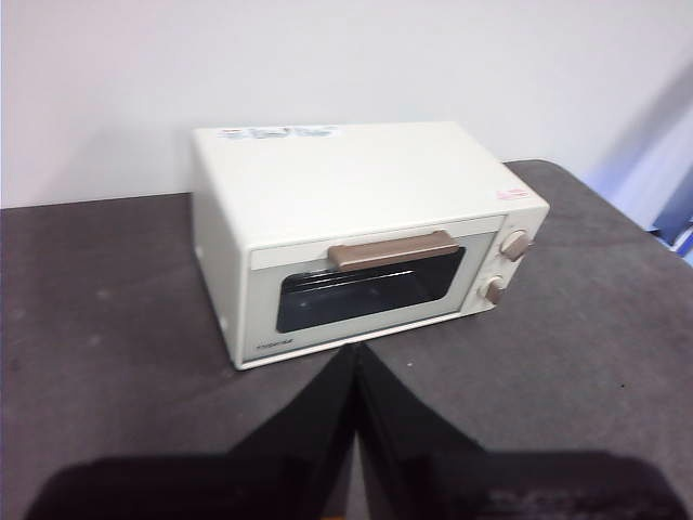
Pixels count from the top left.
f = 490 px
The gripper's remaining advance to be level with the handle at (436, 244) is thirty-six centimetres.
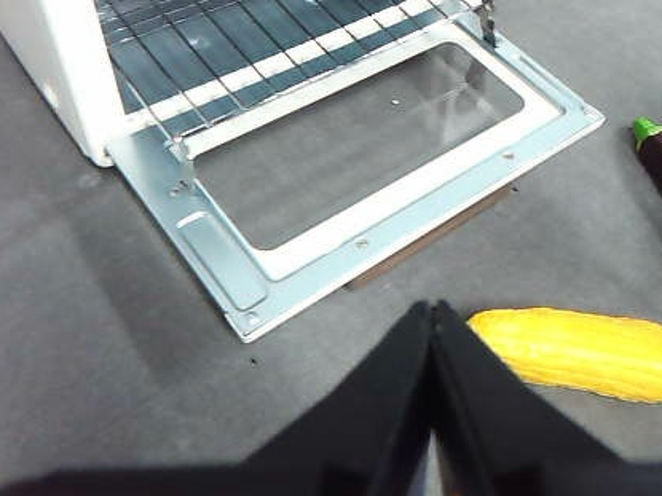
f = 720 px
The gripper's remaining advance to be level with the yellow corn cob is twenty-four centimetres.
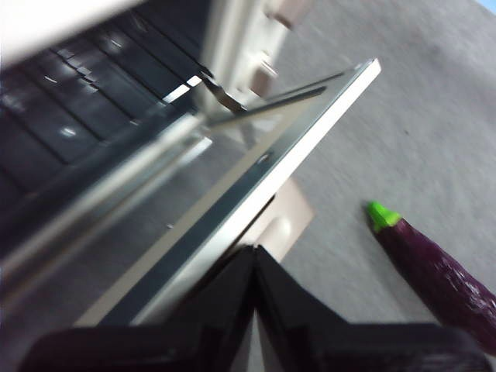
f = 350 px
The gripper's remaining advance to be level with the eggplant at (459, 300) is fourteen centimetres.
